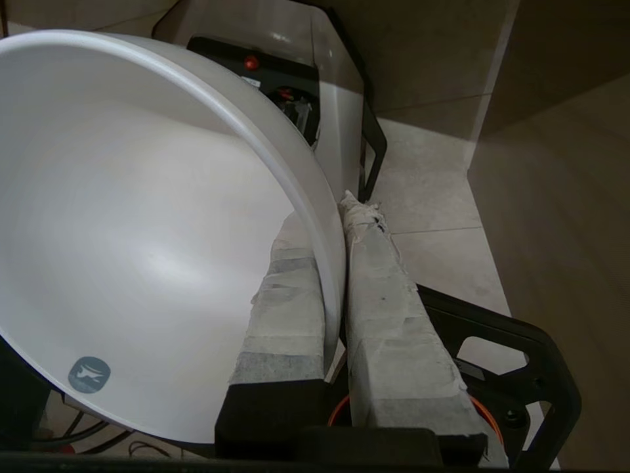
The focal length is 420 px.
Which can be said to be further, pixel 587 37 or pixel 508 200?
pixel 508 200

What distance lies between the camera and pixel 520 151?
0.63 meters

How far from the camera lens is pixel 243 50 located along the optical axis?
29.57 inches

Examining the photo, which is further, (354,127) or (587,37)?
(354,127)

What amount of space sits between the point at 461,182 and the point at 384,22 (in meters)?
0.40

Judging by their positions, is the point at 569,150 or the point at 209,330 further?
the point at 569,150

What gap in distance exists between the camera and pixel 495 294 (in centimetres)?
121.1

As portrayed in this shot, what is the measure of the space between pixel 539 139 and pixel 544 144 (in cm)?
2.6

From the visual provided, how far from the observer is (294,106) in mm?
825

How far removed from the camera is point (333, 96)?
0.75 m

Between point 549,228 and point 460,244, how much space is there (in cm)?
66.0

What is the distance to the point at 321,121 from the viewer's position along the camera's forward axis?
0.79 metres

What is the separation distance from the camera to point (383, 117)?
959 mm

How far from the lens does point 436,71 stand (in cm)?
87.7

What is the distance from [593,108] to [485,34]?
0.47 metres

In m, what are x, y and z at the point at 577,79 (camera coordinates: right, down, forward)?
(0.291, -0.175, 0.479)

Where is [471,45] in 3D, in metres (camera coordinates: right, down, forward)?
(0.304, -0.372, 0.835)
